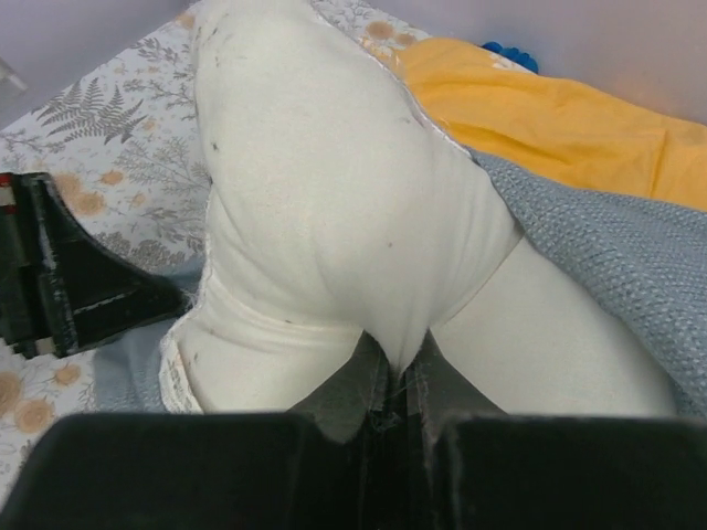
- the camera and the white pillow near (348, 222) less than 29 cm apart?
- yes
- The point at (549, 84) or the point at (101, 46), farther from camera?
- the point at (101, 46)
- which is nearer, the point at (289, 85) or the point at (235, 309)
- the point at (289, 85)
